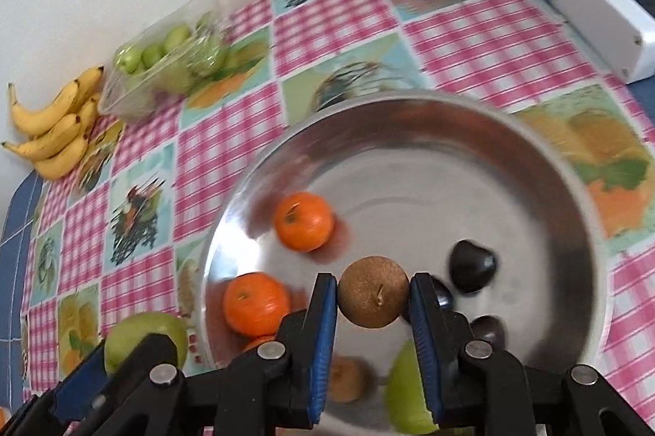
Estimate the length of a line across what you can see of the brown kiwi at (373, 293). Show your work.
Real size ~ 2.5 cm
Edges: (373, 256), (373, 328)
Size in the image = 328 - 256 = 72 px
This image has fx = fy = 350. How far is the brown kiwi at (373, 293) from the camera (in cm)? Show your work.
Depth = focal length * real size / size in the image = 350 * 2.5 / 72 = 12.2 cm
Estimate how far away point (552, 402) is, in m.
0.060
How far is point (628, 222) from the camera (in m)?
0.169
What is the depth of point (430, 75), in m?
0.261
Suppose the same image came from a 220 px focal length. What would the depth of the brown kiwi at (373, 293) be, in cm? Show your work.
Depth = focal length * real size / size in the image = 220 * 2.5 / 72 = 7.6 cm
